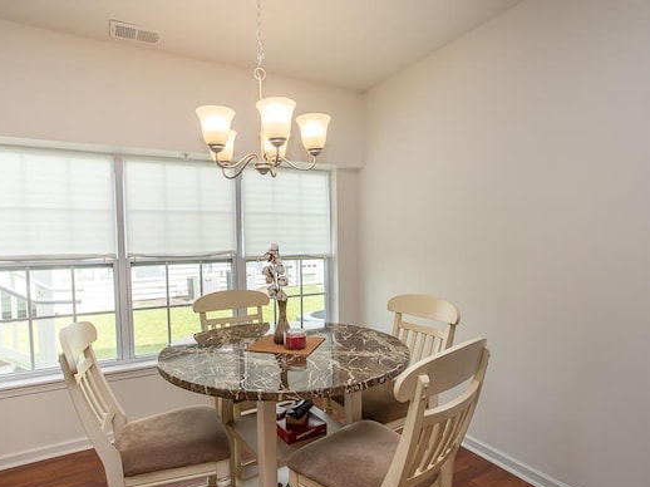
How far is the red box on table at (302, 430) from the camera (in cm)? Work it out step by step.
Edges: (276, 432), (326, 424)
Real size ≈ 24.2 cm
Size in pixels = √((326 - 276)² + (432 - 424)²) = 51 px
Focal length ≈ 380 px
Distance = focal length × real size / size in pixels = 380 × 24.2 / 51 = 180.3 cm
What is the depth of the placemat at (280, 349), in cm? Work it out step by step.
Edges: (249, 345), (320, 345)
Real size ≈ 33.3 cm
Size in pixels = 320 - 249 = 71 px
Distance = focal length × real size / size in pixels = 380 × 33.3 / 71 = 178.2 cm
